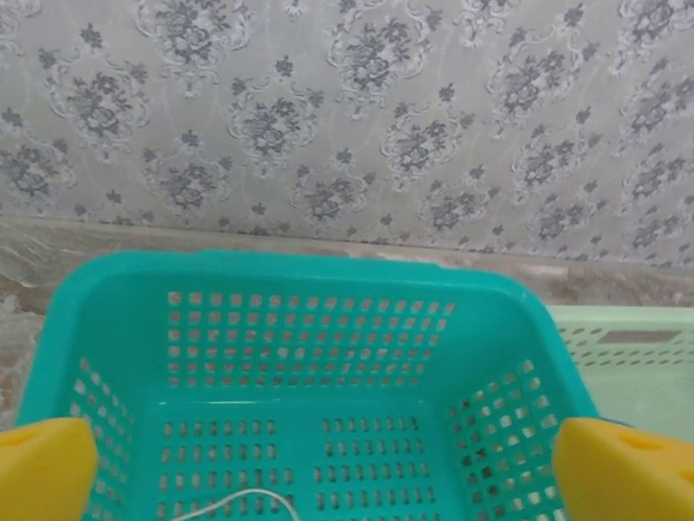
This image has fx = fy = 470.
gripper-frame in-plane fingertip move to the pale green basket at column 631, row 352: 9 inches right, 5 inches down
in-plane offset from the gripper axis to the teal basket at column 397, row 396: 2 inches right, 6 inches down
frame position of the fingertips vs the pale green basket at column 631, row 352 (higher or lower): lower
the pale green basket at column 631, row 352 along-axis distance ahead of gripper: 9 inches
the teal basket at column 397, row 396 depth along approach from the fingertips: 7 inches
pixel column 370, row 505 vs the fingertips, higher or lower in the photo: lower
